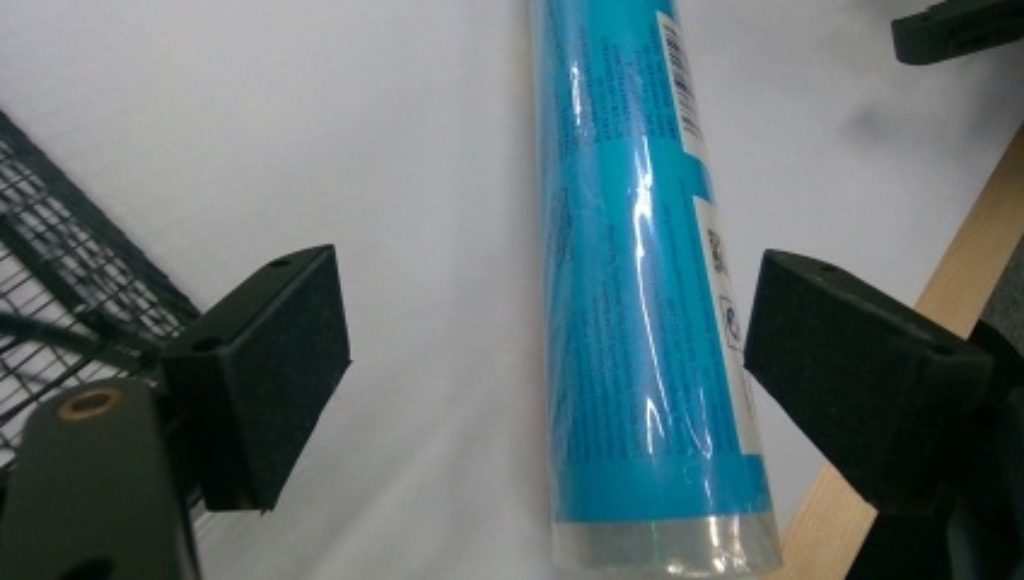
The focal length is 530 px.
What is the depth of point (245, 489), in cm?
7.2
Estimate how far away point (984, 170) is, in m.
0.244
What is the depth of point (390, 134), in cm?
22.4
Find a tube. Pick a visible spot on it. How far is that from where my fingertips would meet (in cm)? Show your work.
Where the fingertips would meet: at (556, 325), depth ≈ 11.4 cm
Tube: at (641, 300), depth ≈ 14.4 cm
Ahead = object depth - fingertip depth = 14.4 - 11.4 = 3.0 cm
Right of the fingertips ≈ 2.6 cm
Down from the fingertips ≈ -0.5 cm
Straight-line distance = sqrt(ahead^2 + right^2 + down^2) = sqrt(3.0^2 + 2.6^2 + (-0.5)^2) = 4.0 cm
